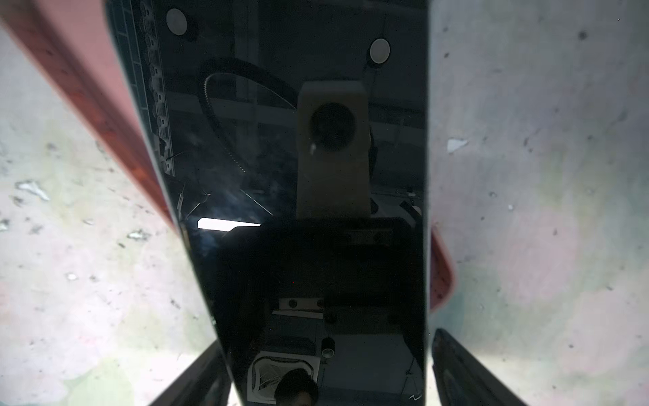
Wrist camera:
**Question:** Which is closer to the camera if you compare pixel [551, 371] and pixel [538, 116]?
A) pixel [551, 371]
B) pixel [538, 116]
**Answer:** B

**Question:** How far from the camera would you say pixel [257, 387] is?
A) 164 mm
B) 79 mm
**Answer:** B

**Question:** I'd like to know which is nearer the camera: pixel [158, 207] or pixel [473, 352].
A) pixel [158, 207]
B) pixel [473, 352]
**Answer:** A

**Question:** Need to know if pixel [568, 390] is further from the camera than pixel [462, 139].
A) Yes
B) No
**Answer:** A

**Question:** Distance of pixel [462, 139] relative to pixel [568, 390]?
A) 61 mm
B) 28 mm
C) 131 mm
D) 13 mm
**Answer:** C

